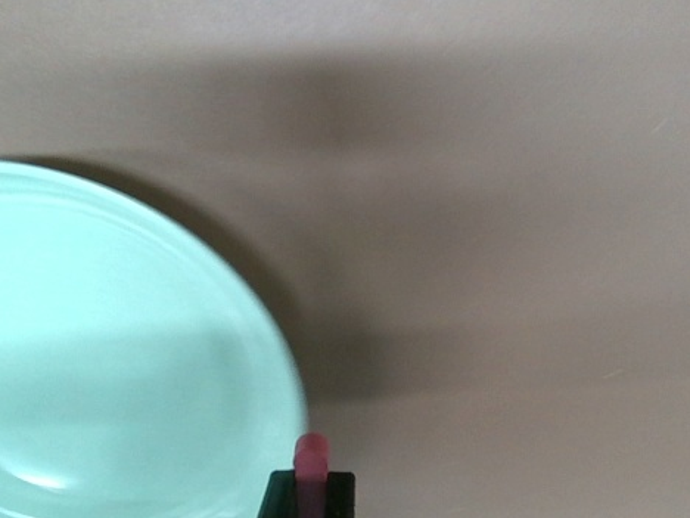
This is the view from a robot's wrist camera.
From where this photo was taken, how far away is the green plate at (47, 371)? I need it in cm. Roughly 22.2 centimeters.
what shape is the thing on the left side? It looks round, with a curved rim that runs out of the frame.
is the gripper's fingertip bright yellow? No, the fingertip is pinkish red.
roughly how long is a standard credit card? About 8.6 cm
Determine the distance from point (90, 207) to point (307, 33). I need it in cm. Roughly 9.1 centimeters.
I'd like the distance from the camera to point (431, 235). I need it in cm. Roughly 21.3 centimeters.
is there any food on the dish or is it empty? The part of the dish in view is empty.
